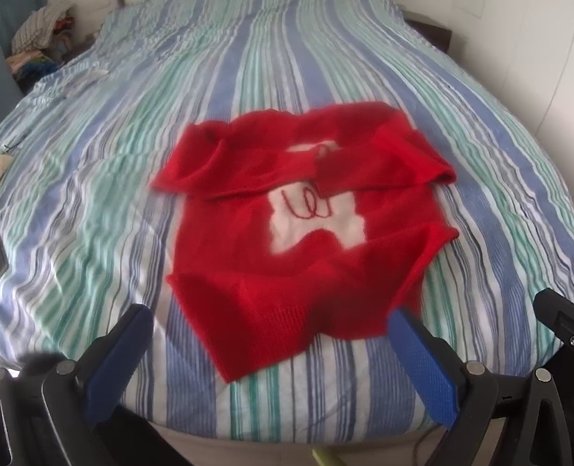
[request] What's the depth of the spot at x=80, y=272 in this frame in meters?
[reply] 0.287 metres
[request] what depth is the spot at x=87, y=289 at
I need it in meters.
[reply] 0.275 metres
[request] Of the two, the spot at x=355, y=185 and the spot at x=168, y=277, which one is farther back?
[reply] The spot at x=355, y=185
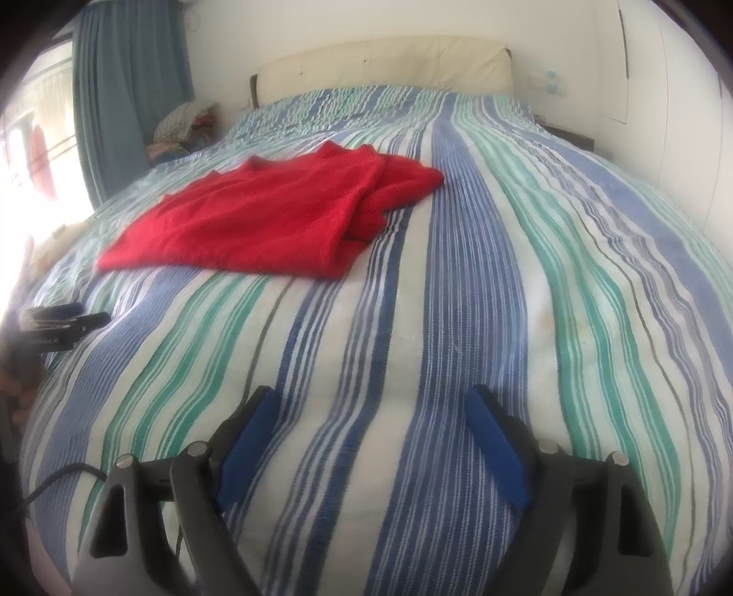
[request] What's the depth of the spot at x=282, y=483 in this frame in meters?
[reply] 0.073 metres
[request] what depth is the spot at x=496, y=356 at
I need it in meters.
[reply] 0.095 metres
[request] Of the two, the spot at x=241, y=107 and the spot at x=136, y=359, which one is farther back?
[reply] The spot at x=241, y=107
